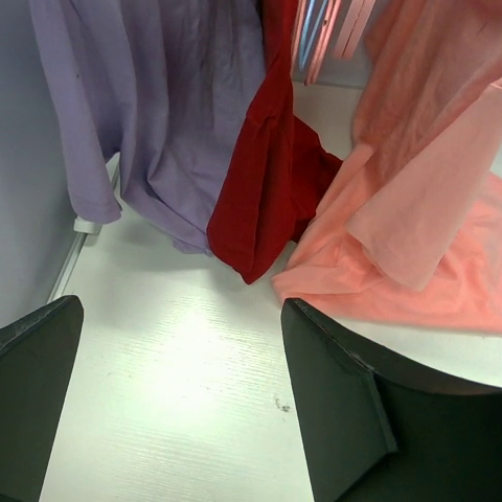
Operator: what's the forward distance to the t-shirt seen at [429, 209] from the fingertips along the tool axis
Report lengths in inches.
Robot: 6.6 in from the fingertips.
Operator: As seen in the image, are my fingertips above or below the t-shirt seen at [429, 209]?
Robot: The fingertips appear below the t-shirt seen at [429, 209] in the image.
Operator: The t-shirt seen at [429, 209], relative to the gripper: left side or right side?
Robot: Right.
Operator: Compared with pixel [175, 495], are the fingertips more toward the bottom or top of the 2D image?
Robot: The fingertips are nearer the top of the 2D image than pixel [175, 495].
